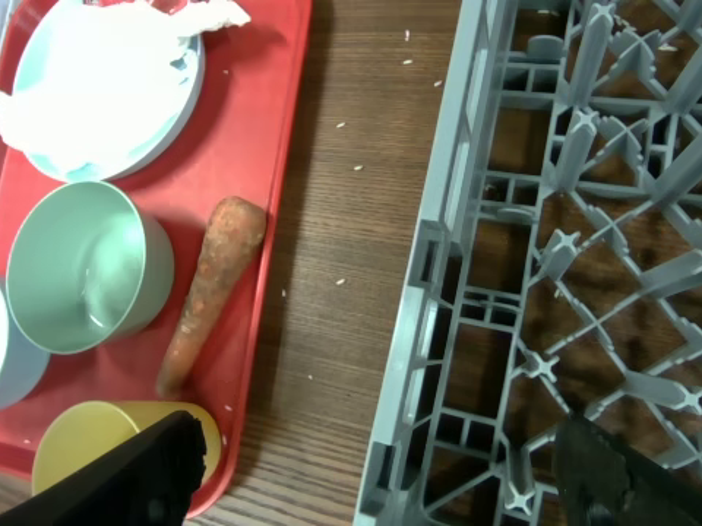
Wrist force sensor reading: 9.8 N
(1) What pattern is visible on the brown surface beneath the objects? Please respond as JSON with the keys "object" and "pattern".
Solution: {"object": "brown surface", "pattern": "wood grain"}
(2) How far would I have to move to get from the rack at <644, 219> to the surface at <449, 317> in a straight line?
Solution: About 12.4 centimeters.
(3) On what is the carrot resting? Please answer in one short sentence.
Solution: The carrot is resting on the red tray.
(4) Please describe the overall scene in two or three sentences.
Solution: A red tray holding a carrot, several cups and a light-coloured plate with a white item on it lies on a brown wooden surface. To the right stands a grey plastic rack with a lattice base and upright prongs. Dark gripper fingers are visible at the lower edge of the view.
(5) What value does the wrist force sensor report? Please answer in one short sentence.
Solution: The wrist force sensor reports 9.8 N.
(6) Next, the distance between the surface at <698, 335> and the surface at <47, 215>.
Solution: About 41.9 centimeters.
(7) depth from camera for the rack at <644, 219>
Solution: About 26.1 centimeters.
